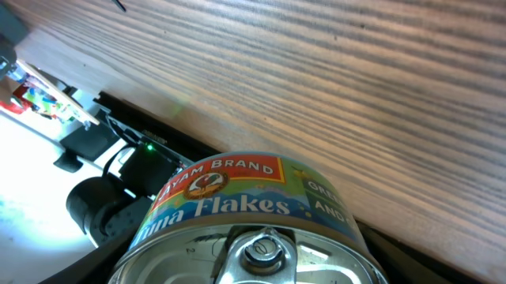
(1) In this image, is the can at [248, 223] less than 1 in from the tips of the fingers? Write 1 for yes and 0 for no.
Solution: 0
